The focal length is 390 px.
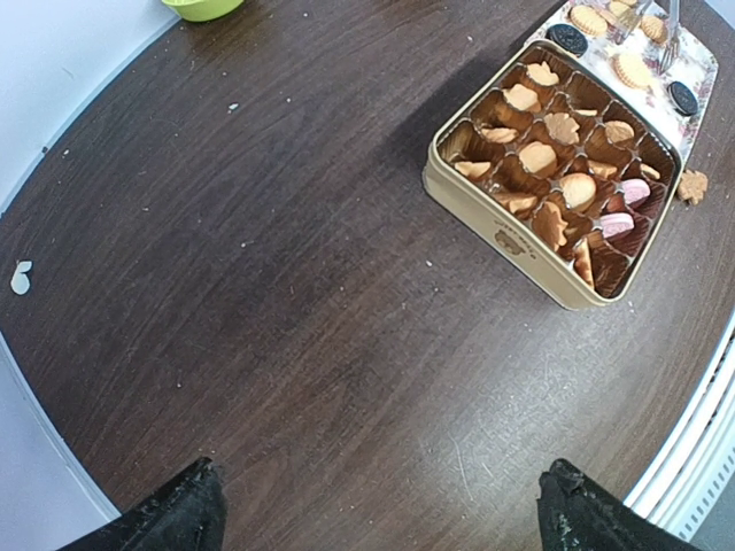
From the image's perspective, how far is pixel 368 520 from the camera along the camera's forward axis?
27.3 cm

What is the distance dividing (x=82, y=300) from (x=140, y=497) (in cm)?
19.4

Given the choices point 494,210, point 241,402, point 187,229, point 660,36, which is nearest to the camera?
point 494,210

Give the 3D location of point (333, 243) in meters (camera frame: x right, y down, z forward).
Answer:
(-0.035, -0.035, 0.307)

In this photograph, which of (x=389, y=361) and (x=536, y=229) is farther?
(x=389, y=361)

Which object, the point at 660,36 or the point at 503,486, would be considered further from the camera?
the point at 660,36

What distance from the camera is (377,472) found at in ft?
0.919

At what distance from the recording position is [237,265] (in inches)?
11.94

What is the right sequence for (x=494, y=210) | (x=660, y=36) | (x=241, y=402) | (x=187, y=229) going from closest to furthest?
1. (x=494, y=210)
2. (x=241, y=402)
3. (x=187, y=229)
4. (x=660, y=36)

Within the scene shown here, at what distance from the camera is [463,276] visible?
0.996 ft

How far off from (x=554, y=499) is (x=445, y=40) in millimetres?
404

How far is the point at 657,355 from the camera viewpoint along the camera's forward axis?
29.4 cm

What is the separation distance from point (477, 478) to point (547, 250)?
0.608 ft

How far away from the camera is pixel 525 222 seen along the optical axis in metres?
0.268

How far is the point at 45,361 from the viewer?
0.945ft

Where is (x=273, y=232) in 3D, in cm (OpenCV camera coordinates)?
(-8.5, -4.5, 30.8)

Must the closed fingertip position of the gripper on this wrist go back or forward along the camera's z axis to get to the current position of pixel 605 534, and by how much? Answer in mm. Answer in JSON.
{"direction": "back", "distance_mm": 35}

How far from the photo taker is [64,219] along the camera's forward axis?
0.310 m

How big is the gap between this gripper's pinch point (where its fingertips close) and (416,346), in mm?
204

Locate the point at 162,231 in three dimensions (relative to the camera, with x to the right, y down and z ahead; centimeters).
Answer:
(-19.3, -5.0, 30.8)

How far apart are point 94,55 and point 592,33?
585 millimetres

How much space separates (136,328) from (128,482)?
0.476 ft

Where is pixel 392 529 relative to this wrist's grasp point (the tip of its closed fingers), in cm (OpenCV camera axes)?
(1.1, 14.4, 17.9)

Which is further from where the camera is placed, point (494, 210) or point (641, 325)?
point (641, 325)

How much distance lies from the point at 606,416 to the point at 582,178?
0.204 metres

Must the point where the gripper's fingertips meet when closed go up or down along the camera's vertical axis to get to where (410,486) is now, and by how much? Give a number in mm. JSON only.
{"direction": "down", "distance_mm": 104}

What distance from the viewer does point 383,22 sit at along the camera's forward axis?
1.126 ft
